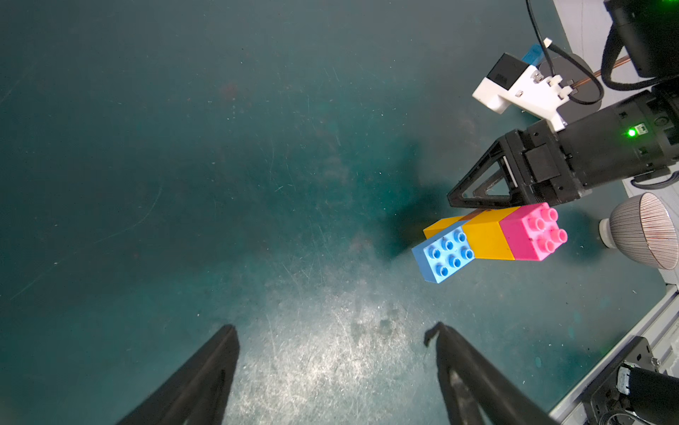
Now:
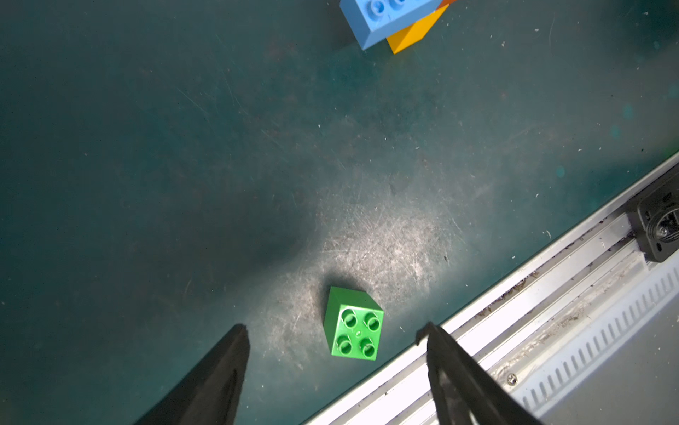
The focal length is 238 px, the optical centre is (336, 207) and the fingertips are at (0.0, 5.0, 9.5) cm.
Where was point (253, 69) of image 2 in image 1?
[340, 256]
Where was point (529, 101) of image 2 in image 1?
[517, 302]
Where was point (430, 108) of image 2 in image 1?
[455, 300]
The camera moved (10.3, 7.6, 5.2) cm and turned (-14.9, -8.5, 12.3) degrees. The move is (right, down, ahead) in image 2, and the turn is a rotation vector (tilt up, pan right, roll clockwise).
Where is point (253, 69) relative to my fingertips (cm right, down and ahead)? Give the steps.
Match in image 1: (340, 256)
Lens distortion: small
Corrected for the turn = (340, 256) rotated by (14.9, 8.5, -12.3) degrees = (379, 188)
Parallax in x = 379 - 253 = 126 px
Pixels from centre = 379 - 336 = 43 px
Depth = (focal length · move right - pixels from centre · move ahead) / parallax = (238 · 10.3 - 43 · 5.2) / 126 = (2451.4 - 223.6) / 126 = 2227.8 / 126 = 17.7 cm
Right of the camera ≈ -6.2 cm
Down from the camera ≈ -9.6 cm
From the fingertips = (right, down, depth) - fingertips = (-6.2, -9.6, 17.7) - (0.0, 5.0, 9.5) = (-6.2, -14.6, 8.2) cm
If I closed now, would that point be between the fingertips? no
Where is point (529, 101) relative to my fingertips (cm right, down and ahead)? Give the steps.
Match in image 1: (517, 302)
Lens distortion: small, but non-square pixels can throw off triangulation
Estimated depth ≈ 22.7 cm
Right of the camera ≈ 18.5 cm
Down from the camera ≈ -9.5 cm
From the fingertips = (right, down, depth) - fingertips = (18.5, -9.5, 22.7) - (0.0, 5.0, 9.5) = (18.5, -14.5, 13.2) cm
If I closed now, would that point be between the fingertips? no
